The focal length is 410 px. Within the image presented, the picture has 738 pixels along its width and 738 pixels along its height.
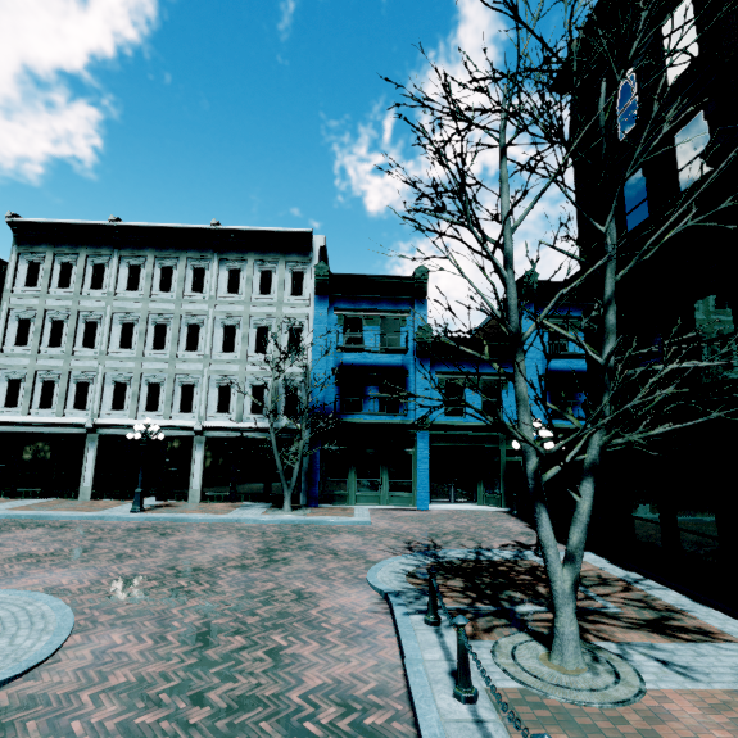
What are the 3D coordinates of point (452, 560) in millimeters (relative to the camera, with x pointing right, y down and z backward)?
(2227, 5124, -10924)

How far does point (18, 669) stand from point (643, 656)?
8472mm

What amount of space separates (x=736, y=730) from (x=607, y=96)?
46.5ft

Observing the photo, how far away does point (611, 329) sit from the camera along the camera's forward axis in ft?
20.7

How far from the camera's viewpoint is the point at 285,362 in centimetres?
1880

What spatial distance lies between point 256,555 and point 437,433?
10.6m

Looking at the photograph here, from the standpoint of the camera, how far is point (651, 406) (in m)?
5.23

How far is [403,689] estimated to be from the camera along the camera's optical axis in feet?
16.8

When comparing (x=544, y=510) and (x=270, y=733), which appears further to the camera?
(x=544, y=510)

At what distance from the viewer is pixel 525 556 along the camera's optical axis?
434 inches

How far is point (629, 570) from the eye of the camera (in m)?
10.5

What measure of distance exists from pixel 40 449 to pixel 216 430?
27.0ft

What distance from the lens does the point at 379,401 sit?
19.8m

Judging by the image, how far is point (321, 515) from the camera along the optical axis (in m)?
16.5

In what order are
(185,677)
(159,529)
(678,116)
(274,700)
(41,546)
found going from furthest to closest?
(159,529) → (41,546) → (678,116) → (185,677) → (274,700)

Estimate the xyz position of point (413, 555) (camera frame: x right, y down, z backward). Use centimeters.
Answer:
(123, 511, -1119)

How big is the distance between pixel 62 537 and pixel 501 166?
1533cm

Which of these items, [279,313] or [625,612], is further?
[279,313]

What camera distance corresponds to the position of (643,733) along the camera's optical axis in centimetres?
430

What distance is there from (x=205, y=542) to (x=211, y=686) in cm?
778

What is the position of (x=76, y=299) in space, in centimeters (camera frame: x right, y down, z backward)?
(-1446, -339, -2023)

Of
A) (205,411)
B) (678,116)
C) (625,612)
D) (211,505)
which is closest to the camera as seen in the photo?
(625,612)

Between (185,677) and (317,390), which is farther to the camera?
(317,390)
